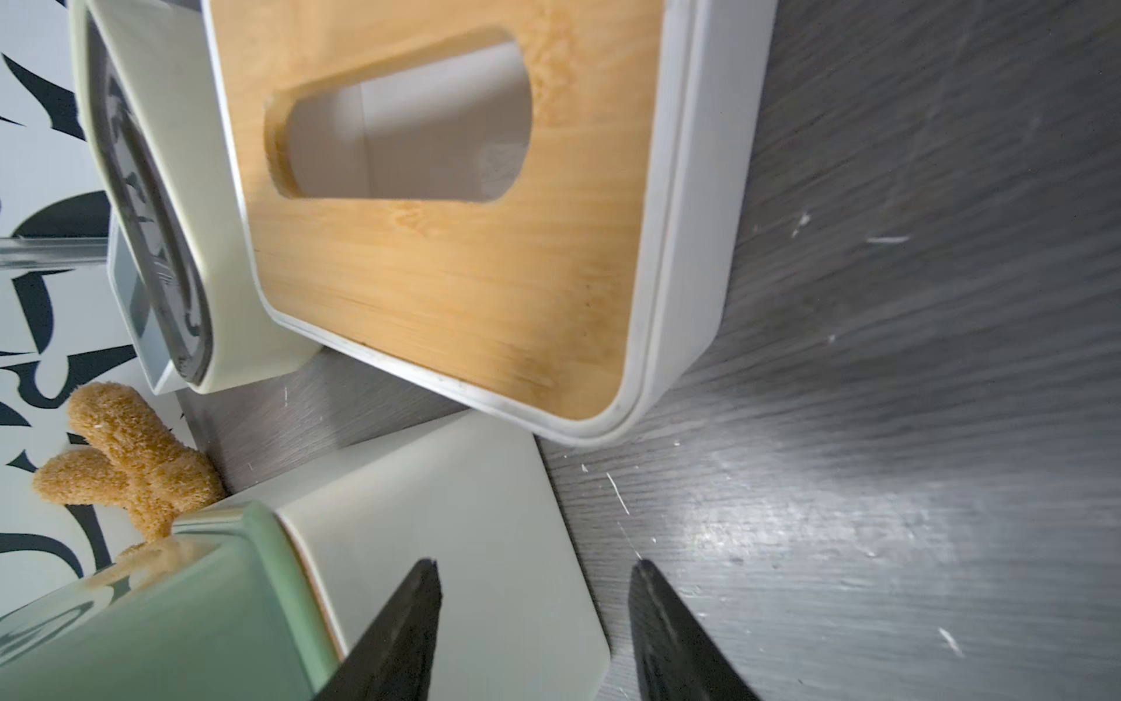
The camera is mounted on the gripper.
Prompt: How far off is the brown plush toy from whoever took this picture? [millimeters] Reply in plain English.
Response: It's 513mm away.

